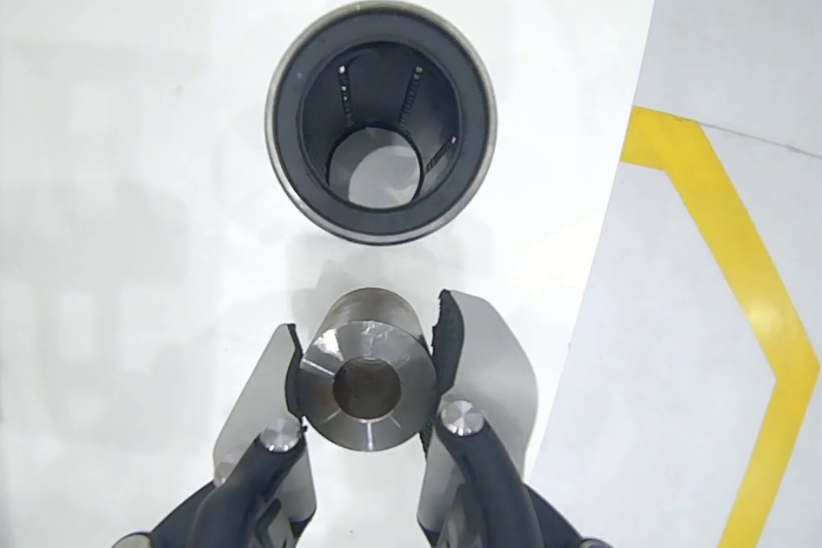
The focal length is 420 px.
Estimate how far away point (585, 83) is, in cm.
14.9
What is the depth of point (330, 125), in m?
0.126
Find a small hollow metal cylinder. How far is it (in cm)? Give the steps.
Position in the image: (366, 372)
Edges: (299, 393), (427, 351)
Apparent size = sqrt((427 - 299)^2 + (393 - 351)^2) = 135 px
Real size ≈ 3.4 cm
Distance from the camera = focal length * real size / apparent size = 420 * 3.4 / 135 = 10.6 cm
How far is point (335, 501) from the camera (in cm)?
18.6
